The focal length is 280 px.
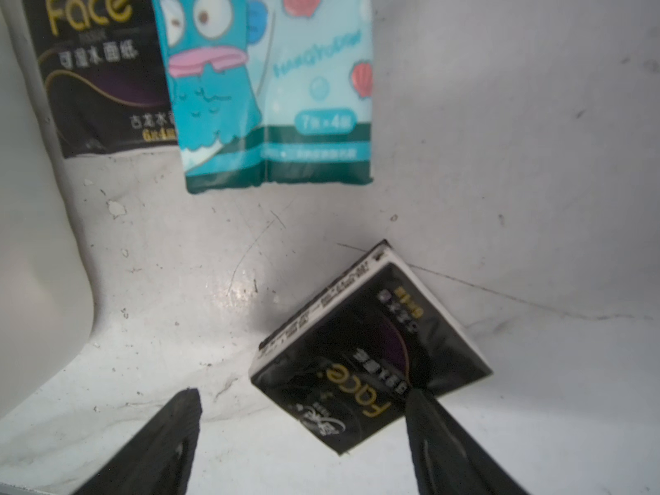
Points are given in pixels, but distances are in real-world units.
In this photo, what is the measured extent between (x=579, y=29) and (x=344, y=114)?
0.07m

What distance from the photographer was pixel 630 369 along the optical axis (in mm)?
102

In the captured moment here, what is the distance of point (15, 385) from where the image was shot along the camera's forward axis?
0.298 ft

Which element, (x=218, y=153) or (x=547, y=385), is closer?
(x=218, y=153)

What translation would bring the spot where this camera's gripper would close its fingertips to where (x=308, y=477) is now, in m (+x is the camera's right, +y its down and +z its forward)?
(-0.003, 0.055, 0.041)

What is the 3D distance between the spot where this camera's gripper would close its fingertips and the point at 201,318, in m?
0.06

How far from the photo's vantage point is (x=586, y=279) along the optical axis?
0.314 ft

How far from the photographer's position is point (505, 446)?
116 millimetres

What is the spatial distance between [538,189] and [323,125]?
0.07 m

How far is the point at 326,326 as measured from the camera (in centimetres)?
8.8

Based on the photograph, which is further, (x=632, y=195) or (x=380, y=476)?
(x=380, y=476)

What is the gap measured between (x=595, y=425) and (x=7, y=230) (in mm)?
224

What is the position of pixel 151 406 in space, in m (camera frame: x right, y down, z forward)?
(-0.095, 0.078, 0.138)

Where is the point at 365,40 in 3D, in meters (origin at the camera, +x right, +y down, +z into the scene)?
(0.007, -0.043, 0.062)

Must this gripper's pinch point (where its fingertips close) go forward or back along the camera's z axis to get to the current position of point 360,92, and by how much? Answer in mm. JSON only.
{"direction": "back", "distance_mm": 30}

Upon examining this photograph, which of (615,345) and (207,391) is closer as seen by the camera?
(615,345)

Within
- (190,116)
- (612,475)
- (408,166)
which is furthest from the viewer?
(612,475)

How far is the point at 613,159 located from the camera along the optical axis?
0.09 m

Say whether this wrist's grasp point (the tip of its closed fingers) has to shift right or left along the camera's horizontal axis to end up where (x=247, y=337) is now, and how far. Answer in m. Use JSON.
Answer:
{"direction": "left", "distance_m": 0.028}

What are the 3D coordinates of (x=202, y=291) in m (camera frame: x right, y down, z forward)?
(-0.055, 0.018, 0.115)

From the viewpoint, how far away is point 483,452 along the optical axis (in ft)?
0.24

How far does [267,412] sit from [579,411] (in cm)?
12.2

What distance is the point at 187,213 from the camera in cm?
10.6

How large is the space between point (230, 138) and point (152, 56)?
0.04m

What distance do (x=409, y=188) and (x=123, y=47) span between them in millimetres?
93

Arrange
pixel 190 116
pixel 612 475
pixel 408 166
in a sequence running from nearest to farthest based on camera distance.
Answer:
1. pixel 190 116
2. pixel 408 166
3. pixel 612 475

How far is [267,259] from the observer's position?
0.11m
